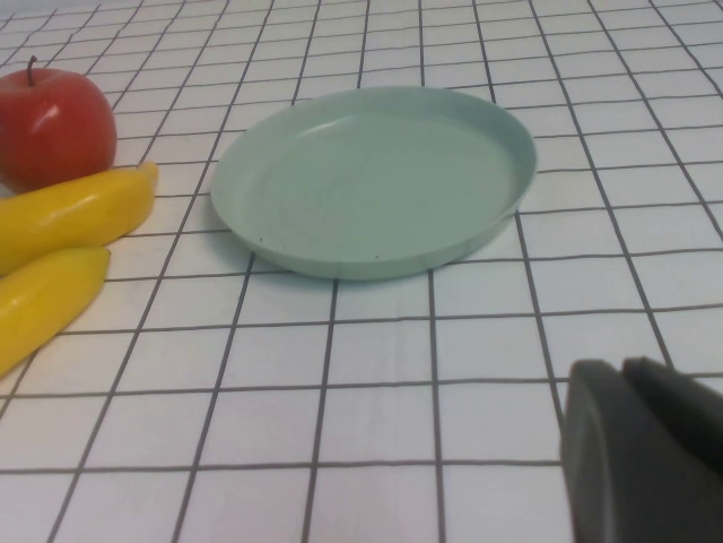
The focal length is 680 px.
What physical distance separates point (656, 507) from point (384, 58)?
56.0 centimetres

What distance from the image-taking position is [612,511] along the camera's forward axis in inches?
3.29

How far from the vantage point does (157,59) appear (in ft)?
2.13

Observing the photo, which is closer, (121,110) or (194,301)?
(194,301)

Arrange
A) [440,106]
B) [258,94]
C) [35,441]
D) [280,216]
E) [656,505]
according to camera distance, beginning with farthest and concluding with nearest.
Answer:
[258,94]
[440,106]
[280,216]
[35,441]
[656,505]

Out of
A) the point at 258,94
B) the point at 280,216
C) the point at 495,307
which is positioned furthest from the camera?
the point at 258,94

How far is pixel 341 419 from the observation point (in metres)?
0.29

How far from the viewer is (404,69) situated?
0.57 meters

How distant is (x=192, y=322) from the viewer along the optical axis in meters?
0.35

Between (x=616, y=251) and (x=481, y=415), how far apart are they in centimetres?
13.2

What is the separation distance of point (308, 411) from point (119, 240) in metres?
0.18

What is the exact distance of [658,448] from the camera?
0.09m

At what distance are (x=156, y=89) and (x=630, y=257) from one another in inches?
16.59

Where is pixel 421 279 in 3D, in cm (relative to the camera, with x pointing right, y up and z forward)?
(3.3, 0.3, 35.6)

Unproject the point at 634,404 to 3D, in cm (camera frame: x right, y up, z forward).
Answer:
(4.0, -1.7, 10.1)

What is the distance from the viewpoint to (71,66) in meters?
0.66

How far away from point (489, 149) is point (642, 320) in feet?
0.53

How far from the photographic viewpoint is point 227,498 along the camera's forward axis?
0.27 meters

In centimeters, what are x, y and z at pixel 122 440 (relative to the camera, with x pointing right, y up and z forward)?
(-10.1, -6.6, 29.5)

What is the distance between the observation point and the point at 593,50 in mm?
556

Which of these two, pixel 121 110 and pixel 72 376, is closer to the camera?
pixel 72 376

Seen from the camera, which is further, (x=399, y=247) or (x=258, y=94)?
(x=258, y=94)

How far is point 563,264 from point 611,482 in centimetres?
28.0
